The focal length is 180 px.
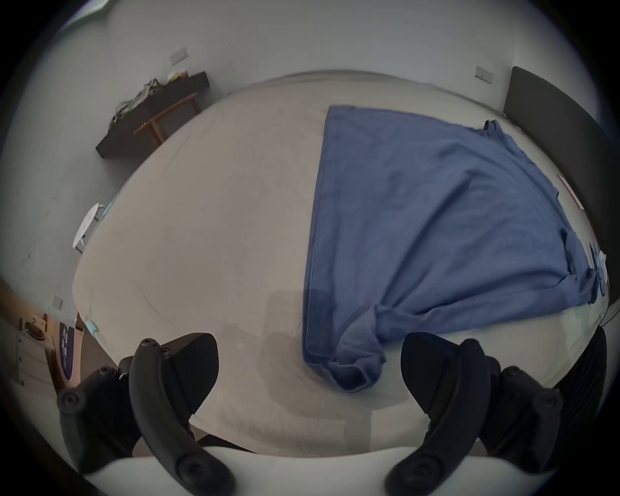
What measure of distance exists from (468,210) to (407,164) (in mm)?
107

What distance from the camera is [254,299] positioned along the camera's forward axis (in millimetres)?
149

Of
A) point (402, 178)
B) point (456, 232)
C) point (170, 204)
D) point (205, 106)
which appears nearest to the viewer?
point (456, 232)

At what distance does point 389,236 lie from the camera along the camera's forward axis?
16.5 cm

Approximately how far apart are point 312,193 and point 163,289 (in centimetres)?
20.5

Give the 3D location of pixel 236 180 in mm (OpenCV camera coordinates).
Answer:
(-108, -100, 241)

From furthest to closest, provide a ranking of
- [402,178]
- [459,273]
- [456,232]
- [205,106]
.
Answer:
[205,106]
[402,178]
[456,232]
[459,273]

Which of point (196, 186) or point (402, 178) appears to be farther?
point (196, 186)

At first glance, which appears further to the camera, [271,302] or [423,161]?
[423,161]

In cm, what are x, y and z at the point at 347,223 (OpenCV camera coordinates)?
(3.7, -2.6, 18.1)

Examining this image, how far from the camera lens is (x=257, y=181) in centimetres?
23.2

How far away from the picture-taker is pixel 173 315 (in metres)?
0.144

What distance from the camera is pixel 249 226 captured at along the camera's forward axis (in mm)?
191

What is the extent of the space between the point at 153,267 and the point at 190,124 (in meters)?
0.723

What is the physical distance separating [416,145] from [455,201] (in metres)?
0.143

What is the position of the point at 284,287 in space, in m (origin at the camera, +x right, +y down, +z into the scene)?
(-0.022, 0.033, 0.152)

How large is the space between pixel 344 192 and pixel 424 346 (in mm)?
178

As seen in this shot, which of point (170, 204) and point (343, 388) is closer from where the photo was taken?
point (343, 388)

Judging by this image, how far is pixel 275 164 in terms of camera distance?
0.815ft

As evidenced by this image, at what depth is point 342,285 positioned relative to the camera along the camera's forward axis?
14.8cm

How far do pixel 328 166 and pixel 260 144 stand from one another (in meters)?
0.152

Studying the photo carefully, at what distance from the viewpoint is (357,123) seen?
31.1 centimetres

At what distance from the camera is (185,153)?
1.152 ft
